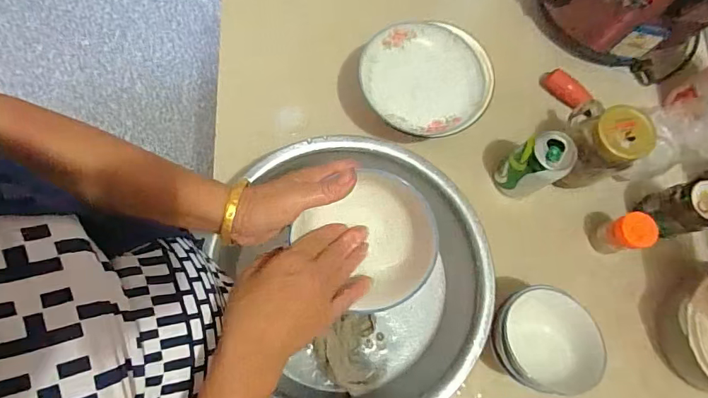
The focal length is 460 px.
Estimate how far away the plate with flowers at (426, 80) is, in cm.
64.8
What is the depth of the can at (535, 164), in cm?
63.9
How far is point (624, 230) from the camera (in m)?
0.610
